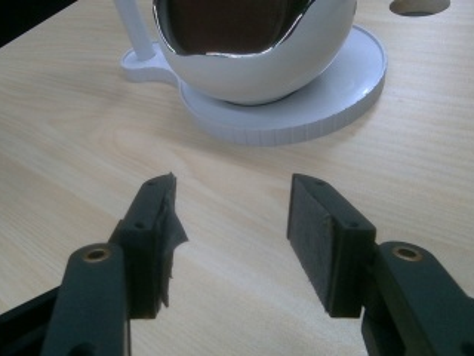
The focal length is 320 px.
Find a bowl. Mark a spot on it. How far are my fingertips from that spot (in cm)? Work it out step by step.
Where the fingertips would meet: pixel (229, 196), depth: about 11.2 cm
Bowl: pixel (246, 48), depth: about 18.7 cm
Ahead = object depth - fingertip depth = 18.7 - 11.2 = 7.5 cm
Right of the fingertips: about 1.6 cm
Down from the fingertips: about -8.2 cm
Straight-line distance = sqrt(ahead^2 + right^2 + down^2) = sqrt(7.5^2 + 1.6^2 + (-8.2)^2) = 11.2 cm
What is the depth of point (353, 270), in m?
0.074
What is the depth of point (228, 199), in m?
0.207
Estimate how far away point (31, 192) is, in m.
0.260
